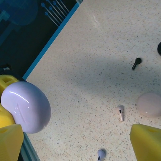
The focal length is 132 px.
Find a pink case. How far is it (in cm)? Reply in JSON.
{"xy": [151, 105], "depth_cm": 24.0}
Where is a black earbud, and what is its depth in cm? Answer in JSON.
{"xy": [136, 63], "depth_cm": 31.5}
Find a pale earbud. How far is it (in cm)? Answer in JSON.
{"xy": [120, 112], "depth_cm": 27.5}
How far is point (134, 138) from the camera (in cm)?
8.8
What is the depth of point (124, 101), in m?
0.30
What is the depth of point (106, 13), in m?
0.51
